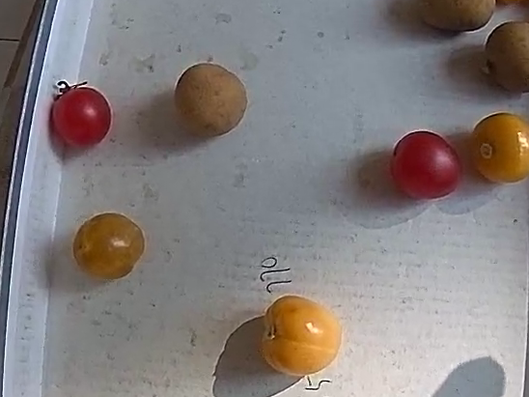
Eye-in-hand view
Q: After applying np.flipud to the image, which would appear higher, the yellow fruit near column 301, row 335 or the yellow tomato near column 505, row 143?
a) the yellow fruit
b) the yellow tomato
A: a) the yellow fruit
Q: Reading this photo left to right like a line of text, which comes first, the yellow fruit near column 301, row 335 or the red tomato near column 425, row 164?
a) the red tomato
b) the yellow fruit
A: b) the yellow fruit
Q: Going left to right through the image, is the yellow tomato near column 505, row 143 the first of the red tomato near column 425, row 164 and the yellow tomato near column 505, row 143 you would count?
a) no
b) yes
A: a) no
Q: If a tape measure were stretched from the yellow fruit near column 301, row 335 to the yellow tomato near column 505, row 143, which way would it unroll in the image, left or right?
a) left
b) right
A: b) right
